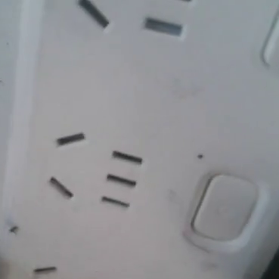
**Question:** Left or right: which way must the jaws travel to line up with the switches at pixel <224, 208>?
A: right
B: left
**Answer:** A

